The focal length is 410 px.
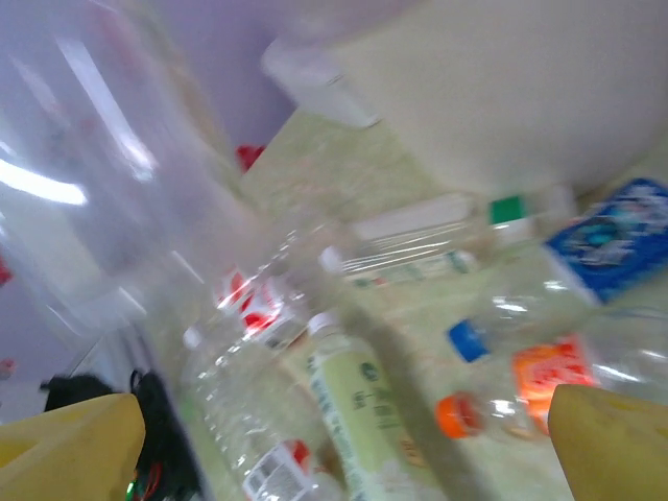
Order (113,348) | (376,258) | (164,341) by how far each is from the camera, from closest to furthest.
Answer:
(376,258)
(164,341)
(113,348)

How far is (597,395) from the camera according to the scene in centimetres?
8.2

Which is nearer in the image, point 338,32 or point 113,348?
point 338,32

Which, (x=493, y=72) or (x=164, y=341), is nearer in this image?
(x=493, y=72)

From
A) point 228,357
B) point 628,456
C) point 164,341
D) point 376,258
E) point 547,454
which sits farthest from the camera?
point 164,341

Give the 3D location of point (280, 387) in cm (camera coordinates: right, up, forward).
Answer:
(-6.0, -14.5, 43.2)

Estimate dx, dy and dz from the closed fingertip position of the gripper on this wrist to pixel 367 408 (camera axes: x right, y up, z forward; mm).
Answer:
(22, -82, 213)

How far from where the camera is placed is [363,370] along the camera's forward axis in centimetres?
32.8

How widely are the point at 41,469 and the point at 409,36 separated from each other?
0.227m

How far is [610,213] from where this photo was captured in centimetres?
26.7

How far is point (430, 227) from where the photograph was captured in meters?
0.402

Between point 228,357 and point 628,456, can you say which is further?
point 228,357

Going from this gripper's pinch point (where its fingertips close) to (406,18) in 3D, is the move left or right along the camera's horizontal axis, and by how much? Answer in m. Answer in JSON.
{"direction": "right", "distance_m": 0.033}

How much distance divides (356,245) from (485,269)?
0.148m

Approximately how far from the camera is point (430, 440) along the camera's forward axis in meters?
0.321

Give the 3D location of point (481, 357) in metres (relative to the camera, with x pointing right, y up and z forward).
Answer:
(0.113, -0.083, 0.315)

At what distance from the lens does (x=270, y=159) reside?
0.659m

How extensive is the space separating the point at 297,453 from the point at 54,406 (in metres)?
0.256

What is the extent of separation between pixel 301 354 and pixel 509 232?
24.4 cm

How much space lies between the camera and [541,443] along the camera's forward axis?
279 mm

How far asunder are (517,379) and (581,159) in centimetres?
17.2

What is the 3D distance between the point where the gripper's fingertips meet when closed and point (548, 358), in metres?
0.202

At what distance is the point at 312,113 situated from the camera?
64.4 centimetres

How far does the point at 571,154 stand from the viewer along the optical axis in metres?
0.296

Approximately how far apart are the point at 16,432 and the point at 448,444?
303 millimetres

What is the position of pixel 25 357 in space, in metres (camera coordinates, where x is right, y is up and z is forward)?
(-0.529, -0.180, 0.682)

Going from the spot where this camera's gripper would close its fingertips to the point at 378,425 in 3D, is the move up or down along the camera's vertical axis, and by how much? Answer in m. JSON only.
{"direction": "down", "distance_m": 0.091}
